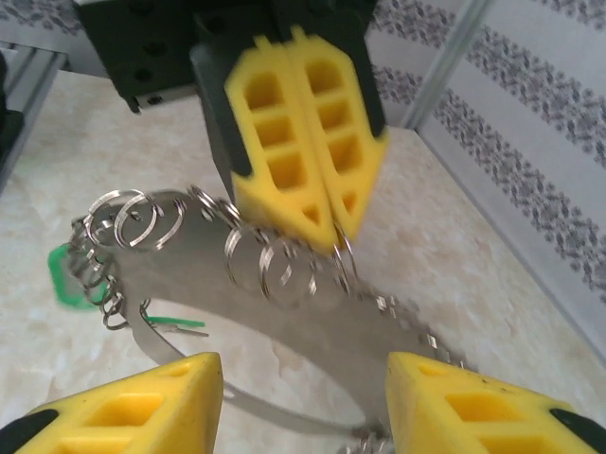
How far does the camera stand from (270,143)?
11.3 cm

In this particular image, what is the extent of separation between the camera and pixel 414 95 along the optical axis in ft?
2.823

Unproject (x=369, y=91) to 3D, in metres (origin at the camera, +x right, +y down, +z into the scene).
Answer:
(0.020, -0.042, 0.112)

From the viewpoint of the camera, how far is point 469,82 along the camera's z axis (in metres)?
0.770

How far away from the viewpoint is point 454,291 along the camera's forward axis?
499 millimetres

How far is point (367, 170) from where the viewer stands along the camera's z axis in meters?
0.114

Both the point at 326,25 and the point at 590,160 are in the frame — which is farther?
the point at 590,160

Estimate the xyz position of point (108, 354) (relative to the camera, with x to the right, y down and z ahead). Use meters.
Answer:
(-0.163, 0.103, 0.309)

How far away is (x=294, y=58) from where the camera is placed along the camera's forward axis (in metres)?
0.105

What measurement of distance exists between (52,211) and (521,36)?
0.786 m

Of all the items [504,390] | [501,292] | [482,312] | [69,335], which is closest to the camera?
[504,390]

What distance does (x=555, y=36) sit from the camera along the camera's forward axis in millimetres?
606

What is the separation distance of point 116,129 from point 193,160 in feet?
0.392

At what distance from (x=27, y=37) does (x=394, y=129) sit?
0.697 meters

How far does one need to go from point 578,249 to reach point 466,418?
2.023 ft

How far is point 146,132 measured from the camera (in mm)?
544

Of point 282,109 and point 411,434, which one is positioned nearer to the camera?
point 411,434

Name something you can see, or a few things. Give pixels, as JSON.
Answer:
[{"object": "keyring", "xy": [287, 274]}, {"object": "small split rings", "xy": [143, 216]}]
